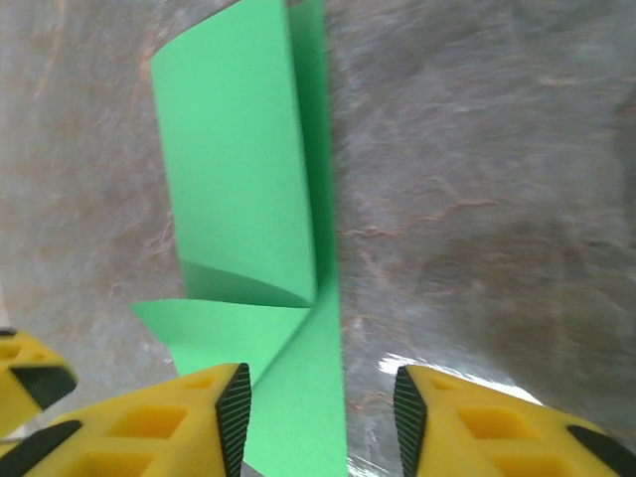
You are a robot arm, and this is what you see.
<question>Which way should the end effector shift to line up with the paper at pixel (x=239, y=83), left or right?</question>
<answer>left</answer>
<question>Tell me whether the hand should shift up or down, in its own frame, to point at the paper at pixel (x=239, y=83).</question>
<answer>up</answer>
